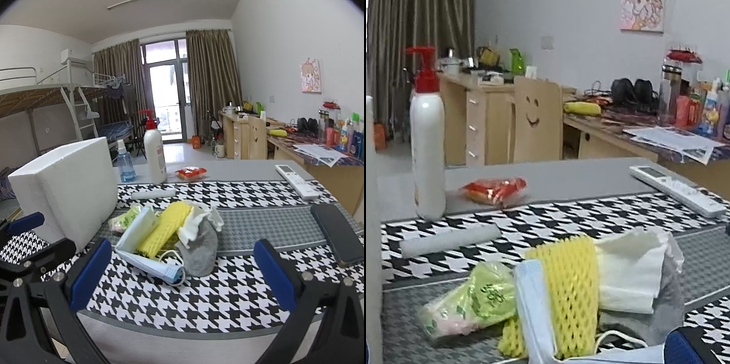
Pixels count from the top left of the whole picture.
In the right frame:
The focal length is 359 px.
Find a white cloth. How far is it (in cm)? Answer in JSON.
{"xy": [629, 277], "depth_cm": 26.9}
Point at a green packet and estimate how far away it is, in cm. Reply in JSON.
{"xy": [475, 297], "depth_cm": 25.9}
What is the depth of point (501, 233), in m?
0.411
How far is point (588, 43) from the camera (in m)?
1.813
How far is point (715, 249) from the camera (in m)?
0.400
